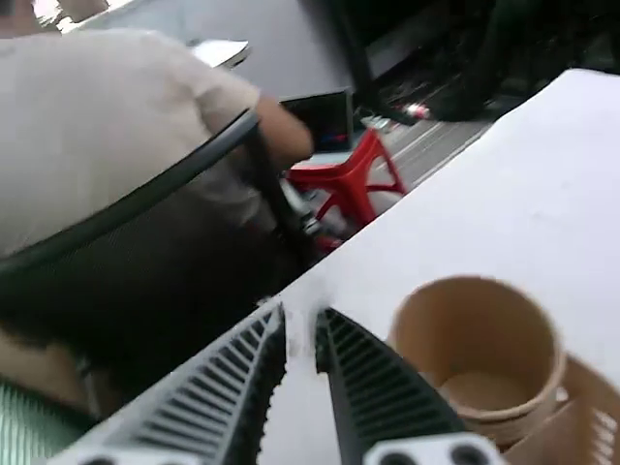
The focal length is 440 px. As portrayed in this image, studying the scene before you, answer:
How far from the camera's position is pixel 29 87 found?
556mm

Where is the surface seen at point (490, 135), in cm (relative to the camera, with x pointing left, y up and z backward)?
(-25.8, 14.2, -63.0)

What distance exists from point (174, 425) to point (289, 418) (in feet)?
1.159

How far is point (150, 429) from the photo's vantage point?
0.083m

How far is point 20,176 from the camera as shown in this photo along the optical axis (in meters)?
0.551

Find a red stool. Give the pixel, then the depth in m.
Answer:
(354,185), 1.492 m

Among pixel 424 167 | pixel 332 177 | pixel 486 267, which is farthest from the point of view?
pixel 424 167

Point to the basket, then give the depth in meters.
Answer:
(581, 426), 0.221 meters

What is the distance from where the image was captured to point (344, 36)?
242.2 centimetres

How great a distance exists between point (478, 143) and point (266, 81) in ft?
6.541

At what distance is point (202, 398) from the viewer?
91mm

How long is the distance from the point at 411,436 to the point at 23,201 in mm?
614

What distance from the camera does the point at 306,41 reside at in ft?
7.991

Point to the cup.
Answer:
(475, 349)

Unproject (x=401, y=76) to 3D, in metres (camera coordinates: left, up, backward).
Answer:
(-0.553, 0.967, -2.680)

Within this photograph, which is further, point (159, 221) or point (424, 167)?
point (424, 167)

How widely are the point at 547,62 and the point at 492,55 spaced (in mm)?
291

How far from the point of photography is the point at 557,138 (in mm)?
570

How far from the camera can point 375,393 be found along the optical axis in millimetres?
94

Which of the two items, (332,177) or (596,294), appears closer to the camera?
(596,294)
